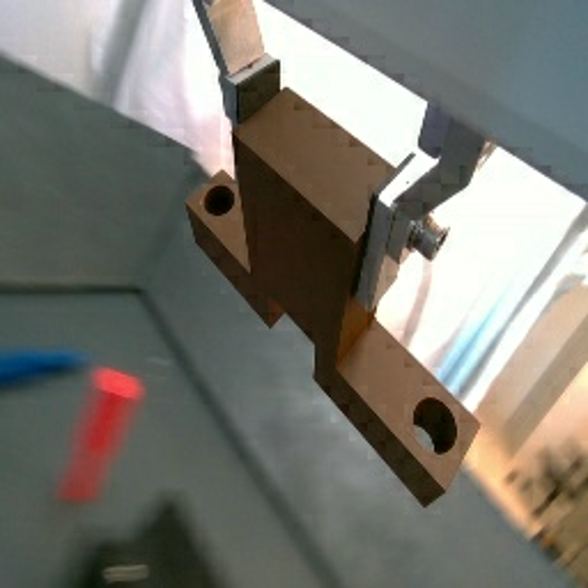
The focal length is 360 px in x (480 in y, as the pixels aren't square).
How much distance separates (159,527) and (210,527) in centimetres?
6.5

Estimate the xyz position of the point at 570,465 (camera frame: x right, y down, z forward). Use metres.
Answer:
(0.448, 0.200, 0.563)

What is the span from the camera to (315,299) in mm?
154

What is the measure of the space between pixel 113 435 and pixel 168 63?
2.189ft

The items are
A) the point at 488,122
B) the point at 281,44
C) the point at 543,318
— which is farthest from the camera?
the point at 281,44

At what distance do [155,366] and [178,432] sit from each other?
0.089 meters

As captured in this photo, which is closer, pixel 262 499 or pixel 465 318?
pixel 262 499

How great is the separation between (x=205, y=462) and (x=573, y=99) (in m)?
0.436

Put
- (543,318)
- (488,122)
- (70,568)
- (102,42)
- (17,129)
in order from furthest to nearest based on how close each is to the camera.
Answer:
(102,42), (543,318), (17,129), (70,568), (488,122)

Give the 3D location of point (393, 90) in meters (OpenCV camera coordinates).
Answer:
(0.182, -0.264, 0.611)

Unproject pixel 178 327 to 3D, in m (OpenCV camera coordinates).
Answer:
(-0.169, 0.036, 0.556)

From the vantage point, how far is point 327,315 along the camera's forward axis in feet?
0.503

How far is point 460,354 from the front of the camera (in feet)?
1.892

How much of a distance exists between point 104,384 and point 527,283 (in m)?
0.557

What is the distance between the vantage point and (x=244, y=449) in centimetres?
48.5

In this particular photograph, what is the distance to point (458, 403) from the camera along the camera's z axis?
16.7 cm

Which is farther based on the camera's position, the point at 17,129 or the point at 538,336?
the point at 538,336

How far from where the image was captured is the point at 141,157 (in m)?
0.575

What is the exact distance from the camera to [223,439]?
473 mm

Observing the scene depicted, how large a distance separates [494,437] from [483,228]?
10.62 inches

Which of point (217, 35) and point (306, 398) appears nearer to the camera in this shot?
point (217, 35)

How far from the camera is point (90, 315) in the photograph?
0.479m

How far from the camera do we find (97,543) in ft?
0.863
